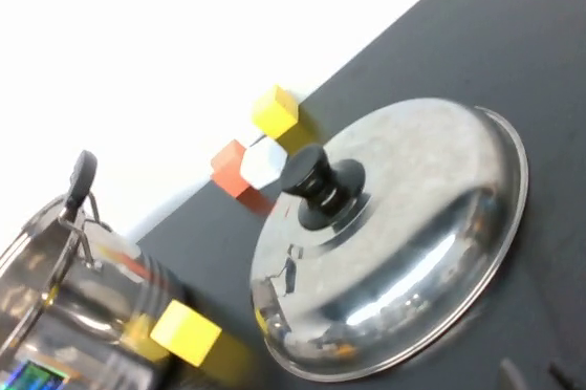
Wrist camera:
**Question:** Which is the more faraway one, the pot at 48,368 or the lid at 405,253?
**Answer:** pot

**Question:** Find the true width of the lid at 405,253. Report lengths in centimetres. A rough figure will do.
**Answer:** 13

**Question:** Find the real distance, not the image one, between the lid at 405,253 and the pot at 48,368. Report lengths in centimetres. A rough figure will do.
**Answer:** 28

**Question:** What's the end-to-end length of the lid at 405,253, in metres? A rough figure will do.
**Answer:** 0.21

